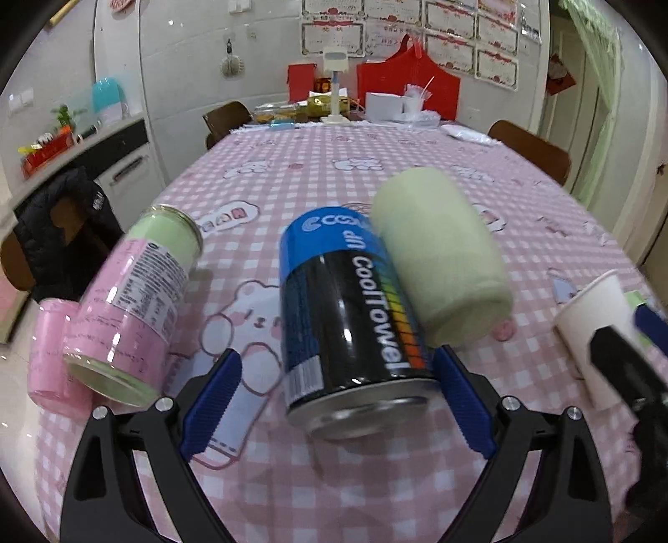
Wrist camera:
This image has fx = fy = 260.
Measured across, the black-and-blue can at (350, 317) comes to 5.5 cm.
Comparing how far the pale green roll and the black-and-blue can at (350, 317) are from the camera, the farther is the pale green roll.
As the crow flies, the black-and-blue can at (350, 317) to the pink-labelled can at (133, 300) is 11.2 cm.
